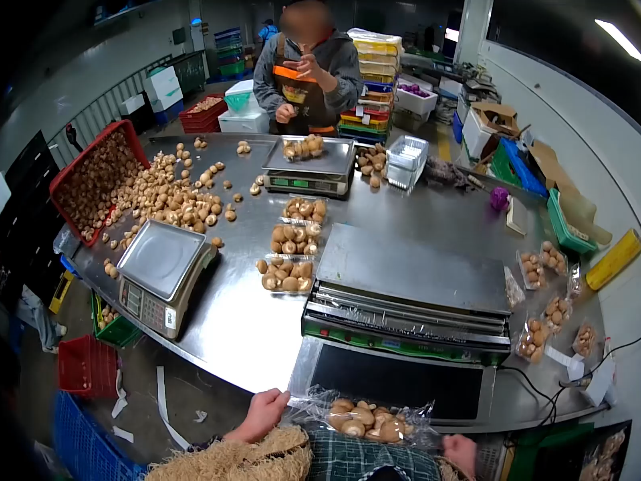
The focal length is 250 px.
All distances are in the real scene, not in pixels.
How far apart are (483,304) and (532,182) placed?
3.217 ft

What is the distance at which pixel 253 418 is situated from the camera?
331mm

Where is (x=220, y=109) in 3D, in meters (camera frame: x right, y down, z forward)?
(-1.115, -1.388, 2.221)

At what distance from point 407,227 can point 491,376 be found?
568 mm

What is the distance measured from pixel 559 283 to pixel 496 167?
0.95 m

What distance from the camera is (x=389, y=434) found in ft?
1.05

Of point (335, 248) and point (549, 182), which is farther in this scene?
point (549, 182)

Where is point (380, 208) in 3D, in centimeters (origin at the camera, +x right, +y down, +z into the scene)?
(22.7, -12.2, 90.7)

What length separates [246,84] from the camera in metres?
2.04

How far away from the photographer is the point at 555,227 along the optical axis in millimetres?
756

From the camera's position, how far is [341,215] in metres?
0.92

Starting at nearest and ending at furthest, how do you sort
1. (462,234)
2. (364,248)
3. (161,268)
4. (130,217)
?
(364,248)
(161,268)
(462,234)
(130,217)

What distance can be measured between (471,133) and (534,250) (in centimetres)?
160.0

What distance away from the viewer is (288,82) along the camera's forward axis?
917 millimetres

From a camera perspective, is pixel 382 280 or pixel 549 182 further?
pixel 549 182

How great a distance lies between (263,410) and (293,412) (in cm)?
7.5

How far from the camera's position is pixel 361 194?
953mm

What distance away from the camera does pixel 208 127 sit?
2.27 metres

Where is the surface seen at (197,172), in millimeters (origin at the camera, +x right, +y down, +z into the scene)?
(-678, -367, 1190)

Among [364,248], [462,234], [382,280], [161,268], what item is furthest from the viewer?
[462,234]

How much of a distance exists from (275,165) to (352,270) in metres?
0.58

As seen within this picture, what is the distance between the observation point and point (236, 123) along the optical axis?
220.0cm

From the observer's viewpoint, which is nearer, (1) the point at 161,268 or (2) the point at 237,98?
(1) the point at 161,268
